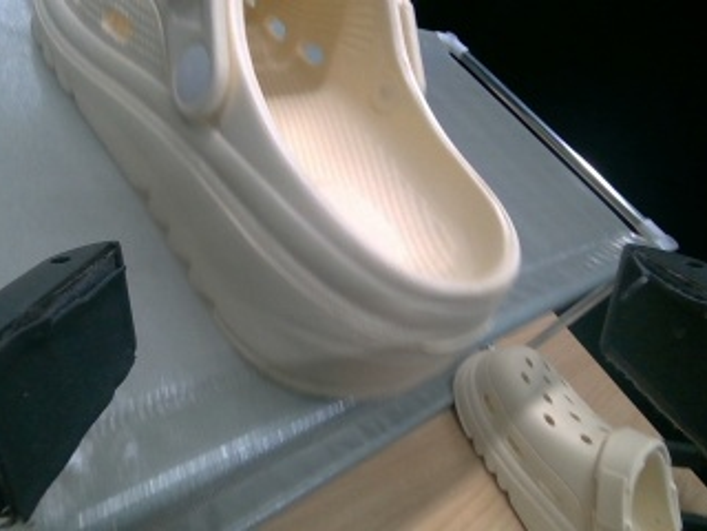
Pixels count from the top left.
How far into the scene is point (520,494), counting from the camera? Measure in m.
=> 0.382 m
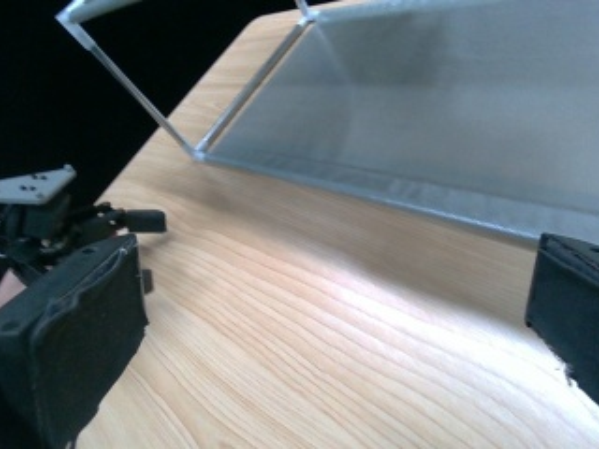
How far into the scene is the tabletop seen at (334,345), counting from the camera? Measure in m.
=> 0.269 m
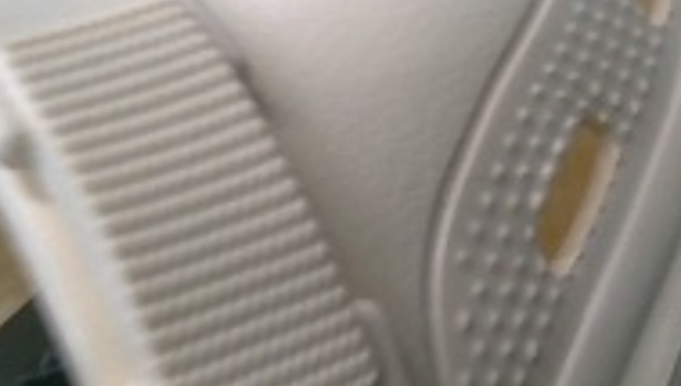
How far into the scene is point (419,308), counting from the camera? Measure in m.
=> 0.072 m
